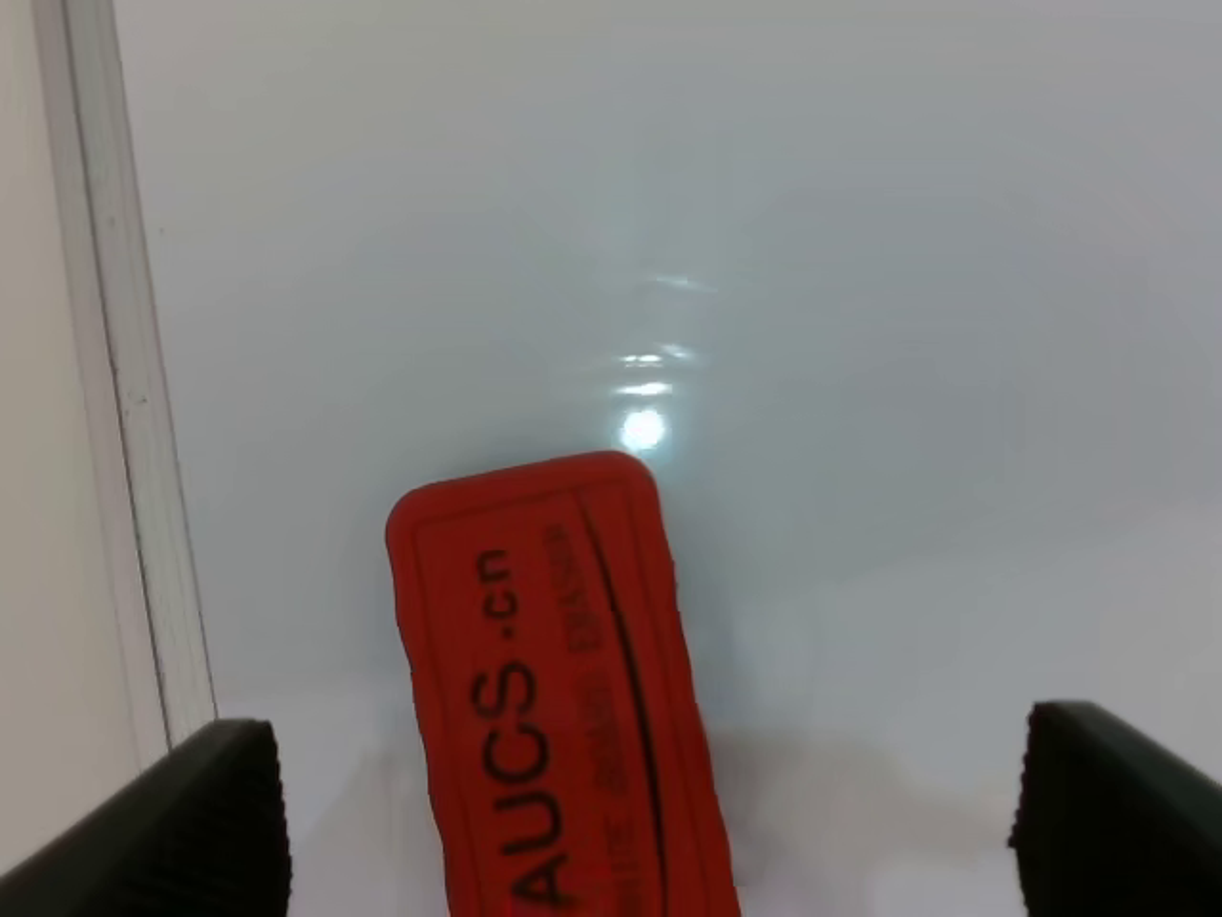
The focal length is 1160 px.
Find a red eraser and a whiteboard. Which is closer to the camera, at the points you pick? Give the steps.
Red eraser: pixel (569, 774), depth ≈ 22.5 cm
Whiteboard: pixel (871, 266), depth ≈ 25.2 cm
Compare the depths: 22.5 < 25.2
Closer to the camera: red eraser
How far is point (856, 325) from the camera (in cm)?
25.1
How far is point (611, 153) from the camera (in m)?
0.251
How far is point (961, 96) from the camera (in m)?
0.255
